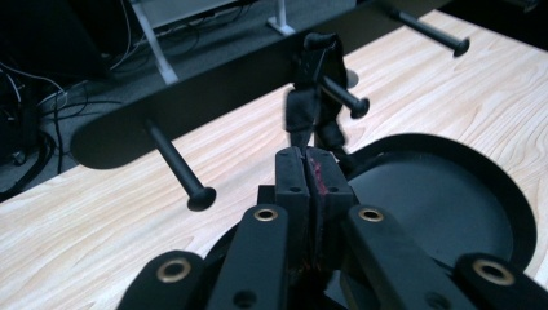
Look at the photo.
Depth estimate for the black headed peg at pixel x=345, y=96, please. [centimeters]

About 11 centimeters

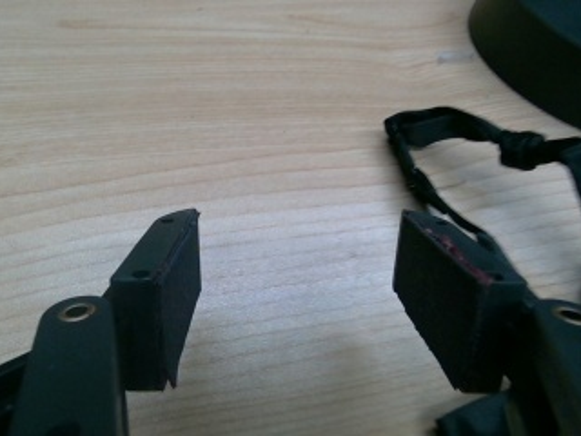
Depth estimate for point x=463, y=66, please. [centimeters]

About 21 centimeters

